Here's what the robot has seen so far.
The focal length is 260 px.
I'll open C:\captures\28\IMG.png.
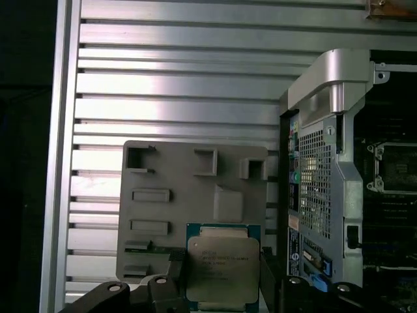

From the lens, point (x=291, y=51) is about sixteen inches away.
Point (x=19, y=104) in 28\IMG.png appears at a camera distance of forty-nine inches.
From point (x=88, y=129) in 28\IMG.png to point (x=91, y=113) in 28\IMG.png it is one inch.
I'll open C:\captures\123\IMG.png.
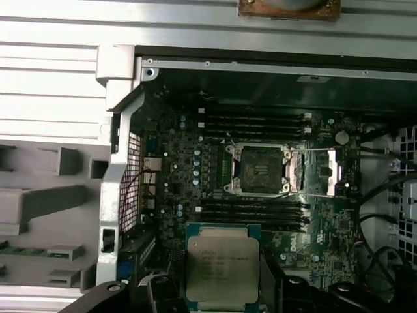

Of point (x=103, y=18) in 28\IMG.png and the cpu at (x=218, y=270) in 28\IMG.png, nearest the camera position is the cpu at (x=218, y=270) in 28\IMG.png.
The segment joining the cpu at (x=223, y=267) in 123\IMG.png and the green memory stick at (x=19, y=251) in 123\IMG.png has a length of fourteen inches.
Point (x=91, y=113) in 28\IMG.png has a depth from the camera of sixteen inches.
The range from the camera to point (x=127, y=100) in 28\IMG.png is sixteen inches.
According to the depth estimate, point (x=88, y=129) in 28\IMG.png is sixteen inches from the camera.
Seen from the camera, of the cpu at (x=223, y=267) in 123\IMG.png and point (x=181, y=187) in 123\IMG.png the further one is point (x=181, y=187) in 123\IMG.png.
